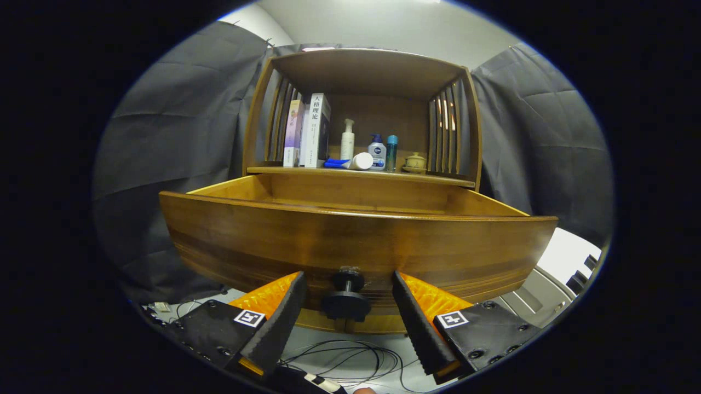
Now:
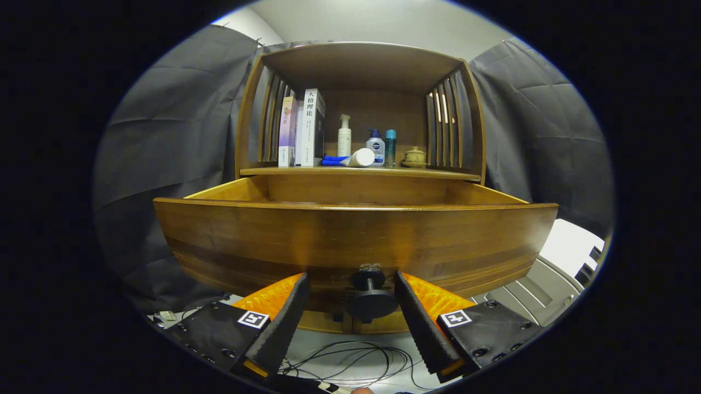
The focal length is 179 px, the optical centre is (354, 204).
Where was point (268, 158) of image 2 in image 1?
[274, 158]
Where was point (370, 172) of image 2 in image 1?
[370, 175]
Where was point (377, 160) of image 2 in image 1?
[377, 164]
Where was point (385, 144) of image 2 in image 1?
[387, 149]
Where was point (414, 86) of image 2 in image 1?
[417, 92]
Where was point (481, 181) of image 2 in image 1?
[475, 188]
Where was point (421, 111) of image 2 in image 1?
[424, 117]
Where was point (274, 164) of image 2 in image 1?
[279, 164]
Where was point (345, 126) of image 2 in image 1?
[348, 130]
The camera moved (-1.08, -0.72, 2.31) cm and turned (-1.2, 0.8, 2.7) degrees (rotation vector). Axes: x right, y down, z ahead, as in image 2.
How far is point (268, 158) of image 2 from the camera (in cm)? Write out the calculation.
Same point in image 1: (274, 158)
Lens distortion: too large to triangulate
Depth ~ 45.4 cm
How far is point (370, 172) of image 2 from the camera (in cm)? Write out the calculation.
Same point in image 1: (370, 175)
Lens distortion: small
With the camera's turn undone = (370, 175) rotated by (1.2, -0.8, -2.7) degrees = (366, 171)
Shift in x = 366 - 370 = -4 px, too small to triangulate
Depth ~ 32.6 cm
